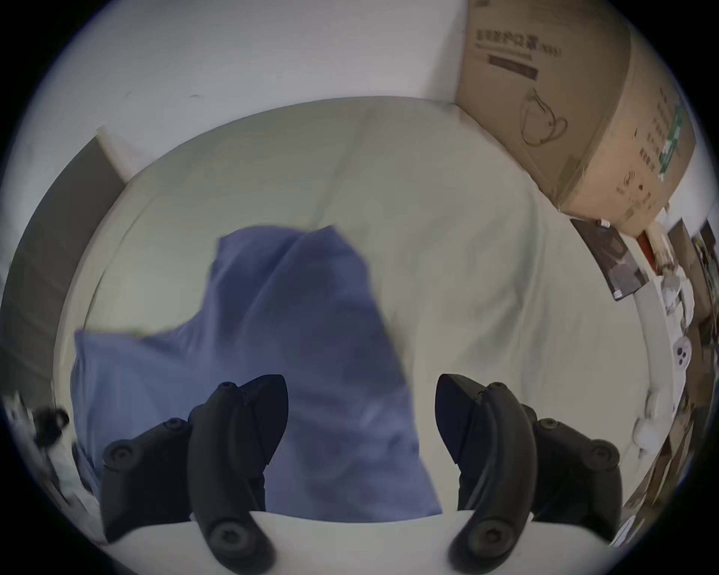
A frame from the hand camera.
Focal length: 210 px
The actual distance between pixel [233, 133] and pixel [193, 157] is close to 121 mm.
Pixel [358, 283] is at a depth of 177 mm.
Between pixel [233, 133] and pixel [542, 265], the nearer to the camera turns out to be pixel [542, 265].
